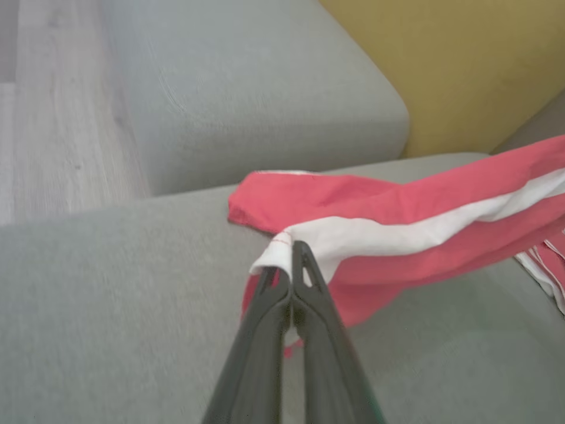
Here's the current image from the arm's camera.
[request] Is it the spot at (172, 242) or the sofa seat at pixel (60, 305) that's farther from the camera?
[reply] the spot at (172, 242)
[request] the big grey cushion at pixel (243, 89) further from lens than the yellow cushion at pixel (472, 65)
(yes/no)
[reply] no
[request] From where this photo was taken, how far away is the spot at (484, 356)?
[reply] approx. 281 mm
